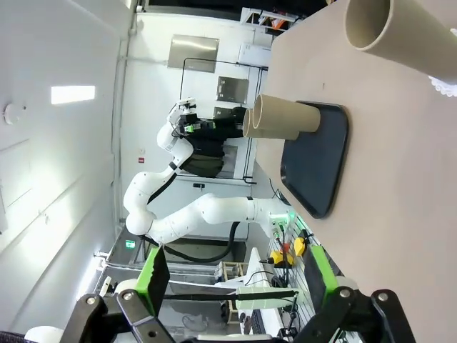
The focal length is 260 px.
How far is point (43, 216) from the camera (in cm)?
198.5
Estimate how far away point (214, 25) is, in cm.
377.4
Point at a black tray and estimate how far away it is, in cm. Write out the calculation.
Position in the image: (313, 157)
Edge pixels: (302, 205), (325, 103)
Span in the image = sqrt((325 - 302)^2 + (205 - 103)^2) = 105 px
Real span: about 26.3 cm
Distance from the camera = focal length * real span / span in the image = 260 * 26.3 / 105 = 65.1 cm
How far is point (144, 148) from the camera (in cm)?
428.4
